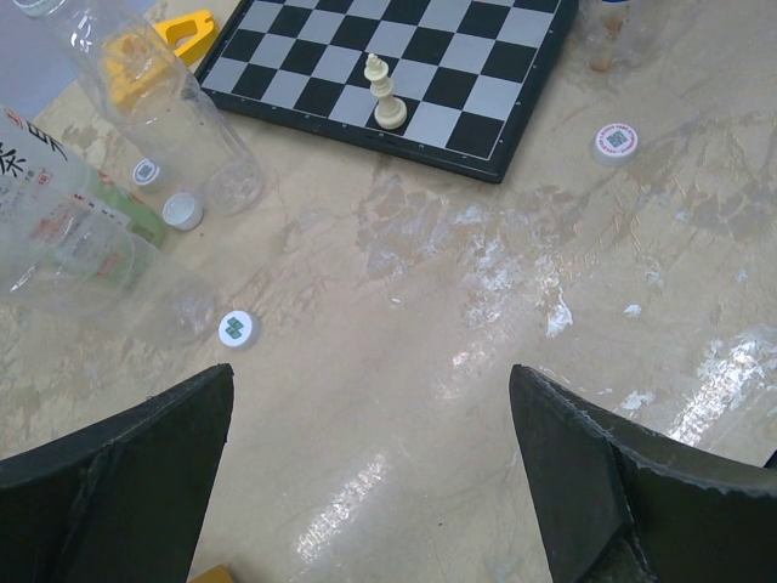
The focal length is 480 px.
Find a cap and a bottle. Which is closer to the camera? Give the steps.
Cap: pixel (616, 142), depth ~ 34.0 cm
Bottle: pixel (134, 78), depth ~ 27.9 cm
Compare the depths: 27.9 < 34.0
Closer: bottle
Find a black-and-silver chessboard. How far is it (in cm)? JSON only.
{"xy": [470, 61], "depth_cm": 37.8}
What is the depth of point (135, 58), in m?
0.276
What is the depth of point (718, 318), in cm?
29.8
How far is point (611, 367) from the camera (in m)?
0.304
